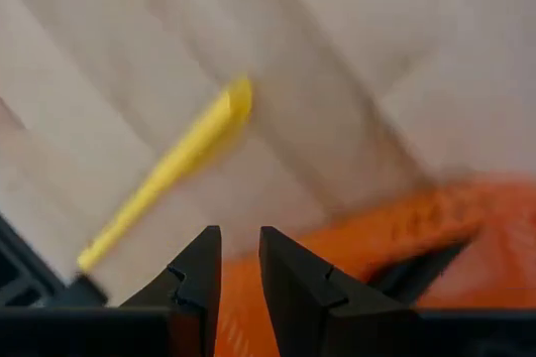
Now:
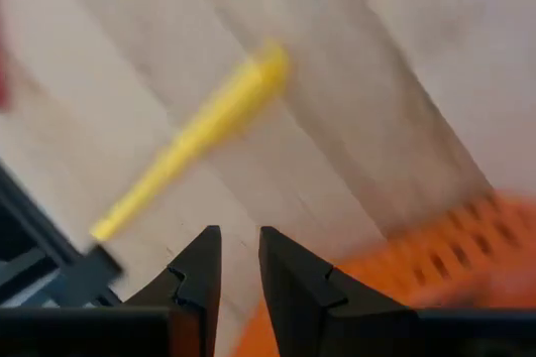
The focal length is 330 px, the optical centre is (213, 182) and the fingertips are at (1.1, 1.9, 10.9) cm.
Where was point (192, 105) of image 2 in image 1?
[168, 137]
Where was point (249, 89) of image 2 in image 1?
[219, 119]
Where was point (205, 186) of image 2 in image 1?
[181, 212]
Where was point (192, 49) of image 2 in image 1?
[164, 83]
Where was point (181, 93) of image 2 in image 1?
[156, 126]
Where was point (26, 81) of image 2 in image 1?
[7, 115]
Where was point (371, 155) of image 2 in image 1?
[331, 165]
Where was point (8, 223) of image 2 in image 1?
out of view
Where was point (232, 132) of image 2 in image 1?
[205, 160]
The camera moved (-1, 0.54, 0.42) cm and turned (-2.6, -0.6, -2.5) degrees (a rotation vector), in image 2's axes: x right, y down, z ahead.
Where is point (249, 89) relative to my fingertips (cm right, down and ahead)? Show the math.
Same point in image 1: (219, 119)
Lens distortion: small
Corrected for the turn = (219, 119) rotated by (2.6, 0.6, 2.5) degrees = (226, 104)
Shift in x = 226 − 249 = -23 px
Pixels from centre = 226 − 213 = 13 px
Depth = (focal length × move right − pixels from centre × move ahead) / shift = (330 × (-1) − 13 × 0.42) / (-23) = (-330 − 5.46) / (-23) = -335.46 / (-23) = 14.6 cm
Right of the camera = (x − centre x) × depth / focal length = (249 − 213) × 14.6 / 330 = 1.6 cm
Down from the camera = (y − centre y) × depth / focal length = (89 − 182) × 14.6 / 330 = -4.1 cm
Offset = (right, down, depth) − fingertips = (1.6, -4.1, 14.6) − (1.1, 1.9, 10.9) = (0.5, -6.0, 3.7) cm
If I closed now, would that point be between the fingertips? no
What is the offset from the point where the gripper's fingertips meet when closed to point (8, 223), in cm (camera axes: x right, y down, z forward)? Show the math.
Same point in image 1: out of view, so can't triangulate
Depth by eye ≈ 20.2 cm
Right of the camera ≈ -12.7 cm
Down from the camera ≈ 2.5 cm
Offset = (right, down, depth) − fingertips = (-12.7, 2.5, 20.2) − (1.1, 1.9, 10.9) = (-13.8, 0.6, 9.3) cm
If I closed now, would that point be between the fingertips? no
